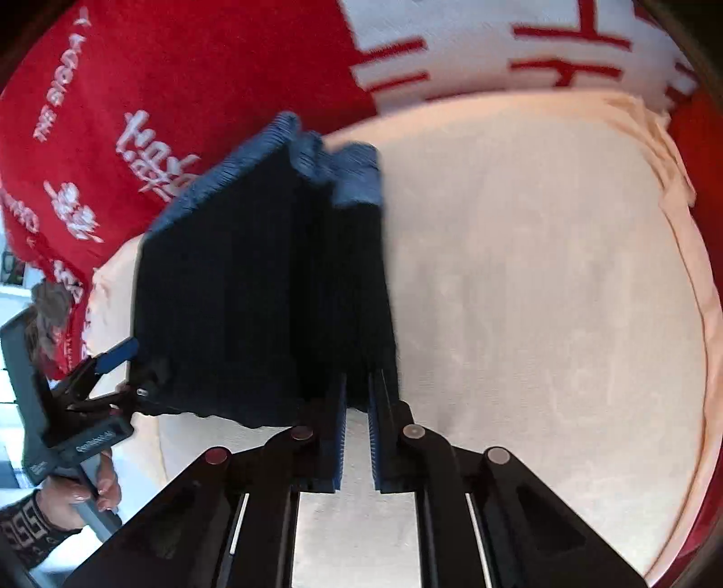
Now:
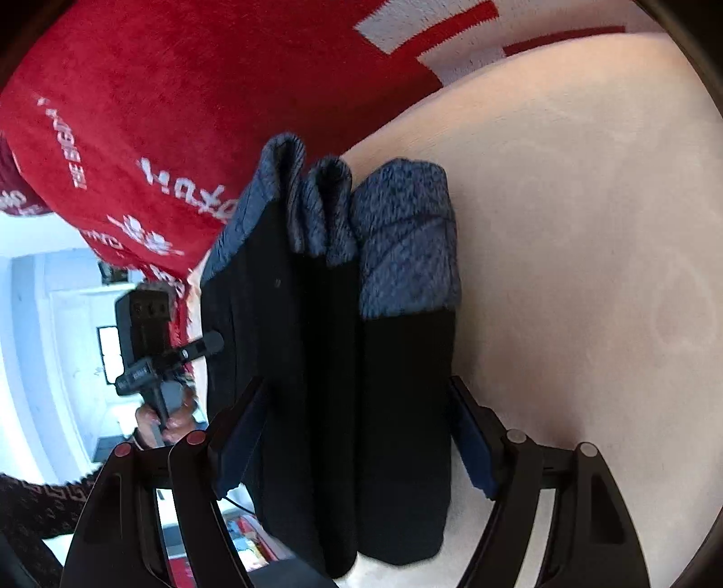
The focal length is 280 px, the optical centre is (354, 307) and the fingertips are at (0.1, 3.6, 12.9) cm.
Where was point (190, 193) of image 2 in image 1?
[155, 159]
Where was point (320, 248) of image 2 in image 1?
[311, 174]
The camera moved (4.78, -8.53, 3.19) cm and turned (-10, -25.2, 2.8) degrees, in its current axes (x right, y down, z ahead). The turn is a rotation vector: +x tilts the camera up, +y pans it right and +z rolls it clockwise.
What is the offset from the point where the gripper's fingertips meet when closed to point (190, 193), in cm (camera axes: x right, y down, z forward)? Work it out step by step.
Match in image 1: (155, 159)
Lens distortion: too large to triangulate
Estimated depth: about 24.0 cm
Right of the camera: about -17.5 cm
Down from the camera: about -12.0 cm
Offset = (right, down, depth) - fingertips = (-17.5, -12.0, 24.0) - (0.1, 3.6, 12.9) = (-17.6, -15.6, 11.1) cm
Would closing now pinch that exact spot? no
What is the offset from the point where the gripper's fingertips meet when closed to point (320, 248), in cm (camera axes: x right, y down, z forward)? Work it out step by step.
Match in image 1: (311, 174)
Lens distortion: too large to triangulate
Estimated depth: about 10.9 cm
Right of the camera = (x - centre x) * depth / focal length = (320 - 354) * 10.9 / 280 = -1.3 cm
Down from the camera = (y - centre y) * depth / focal length = (248 - 307) * 10.9 / 280 = -2.3 cm
Offset = (right, down, depth) - fingertips = (-1.3, -2.3, 10.9) - (0.1, 3.6, 12.9) = (-1.4, -5.9, -2.0) cm
Would closing now pinch that exact spot? no
